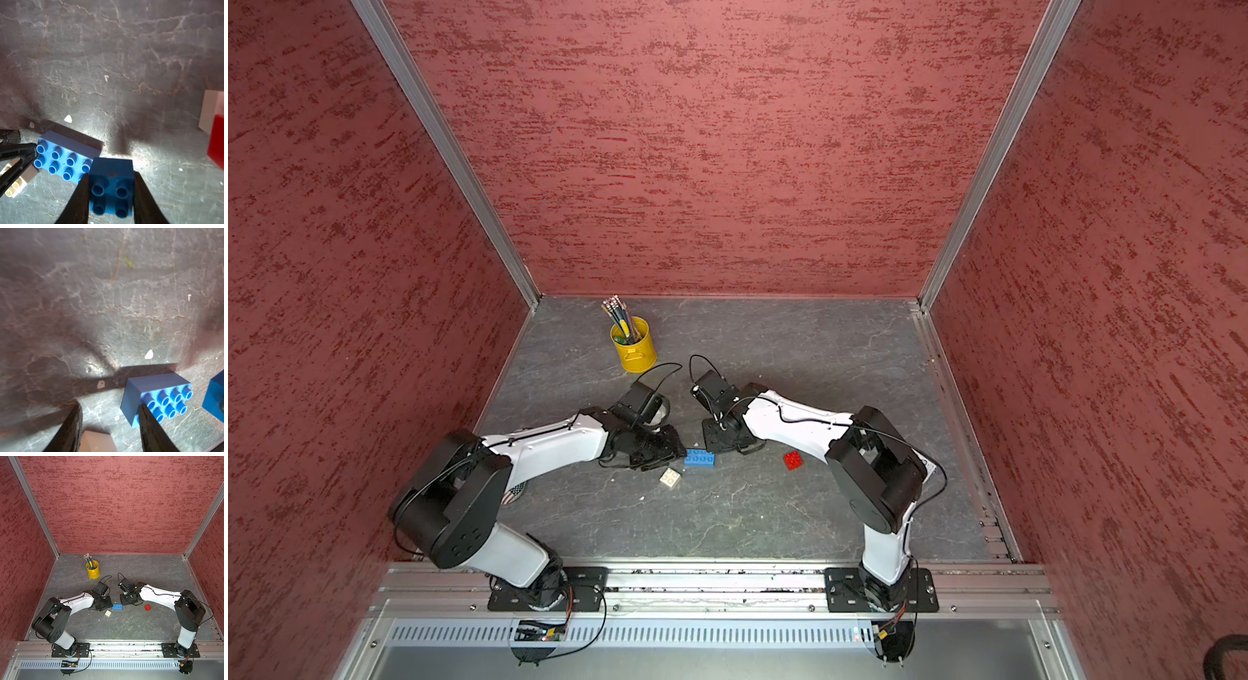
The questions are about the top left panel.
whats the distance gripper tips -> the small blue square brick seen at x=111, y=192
0.9 centimetres in a straight line.
